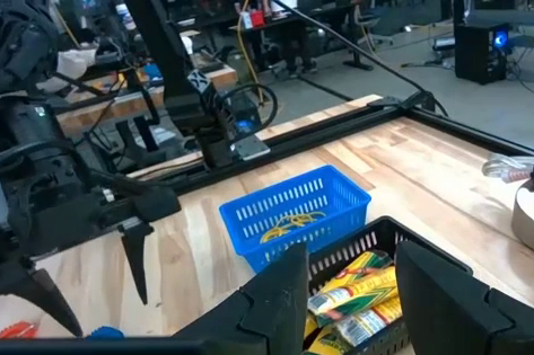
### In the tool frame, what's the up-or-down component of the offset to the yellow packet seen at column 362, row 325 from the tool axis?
13.5cm down

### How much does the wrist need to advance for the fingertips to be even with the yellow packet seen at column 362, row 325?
13.8cm

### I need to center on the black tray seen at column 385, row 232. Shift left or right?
right

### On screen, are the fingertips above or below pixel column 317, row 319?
above

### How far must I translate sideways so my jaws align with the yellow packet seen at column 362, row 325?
2.0cm right

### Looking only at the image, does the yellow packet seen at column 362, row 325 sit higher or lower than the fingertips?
lower

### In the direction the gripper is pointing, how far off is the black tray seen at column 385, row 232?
23.7cm

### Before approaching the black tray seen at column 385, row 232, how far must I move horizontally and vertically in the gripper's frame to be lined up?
5.0cm right, 10.3cm down

